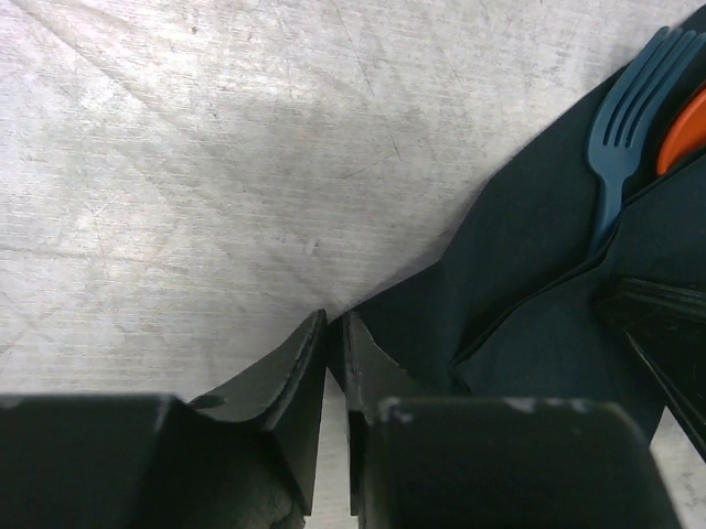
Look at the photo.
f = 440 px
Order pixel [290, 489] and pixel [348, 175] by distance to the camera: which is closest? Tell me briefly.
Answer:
Pixel [290, 489] sits closer.
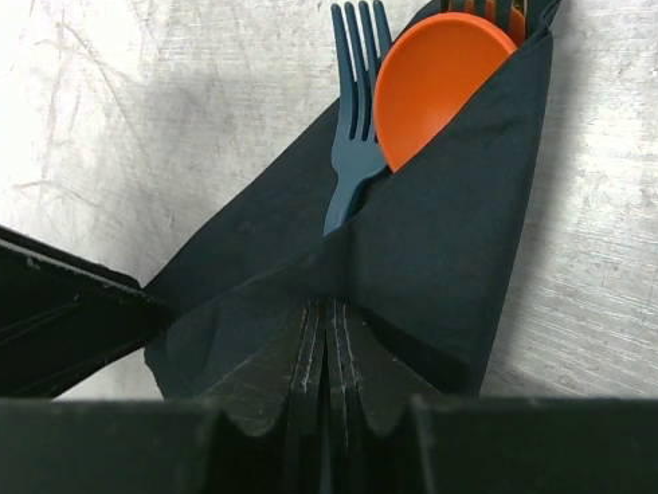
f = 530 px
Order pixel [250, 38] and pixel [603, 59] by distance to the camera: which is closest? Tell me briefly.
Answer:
Pixel [603, 59] sits closer.
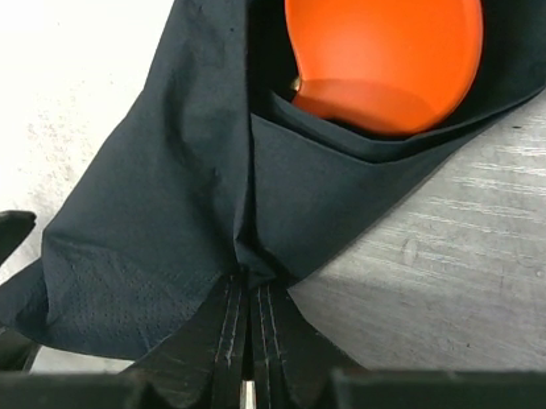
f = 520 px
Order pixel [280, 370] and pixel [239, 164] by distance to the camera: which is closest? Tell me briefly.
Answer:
Pixel [280, 370] sits closer.
